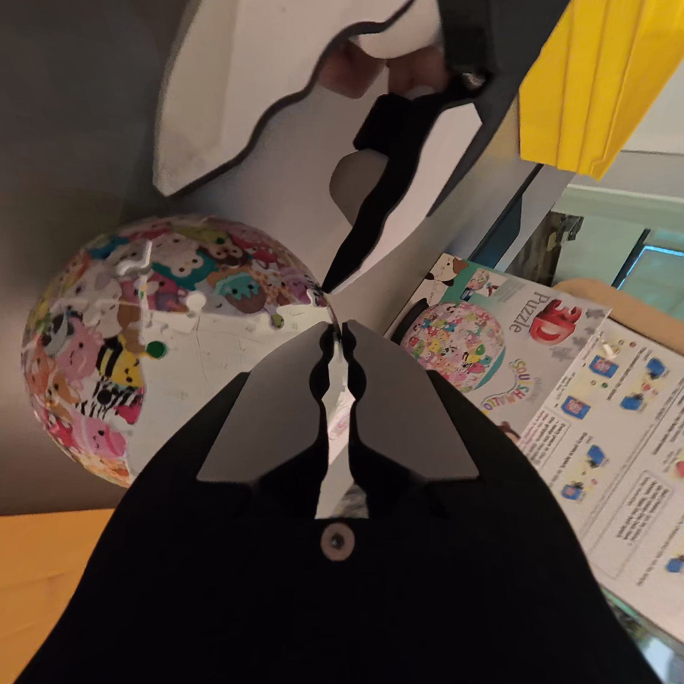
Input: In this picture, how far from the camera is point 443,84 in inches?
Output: around 5 inches
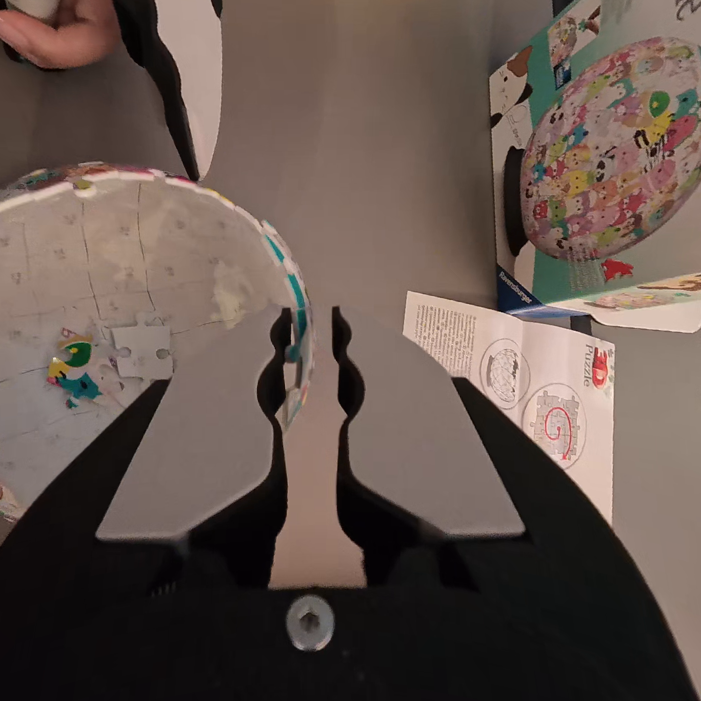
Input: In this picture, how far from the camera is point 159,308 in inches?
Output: around 5 inches
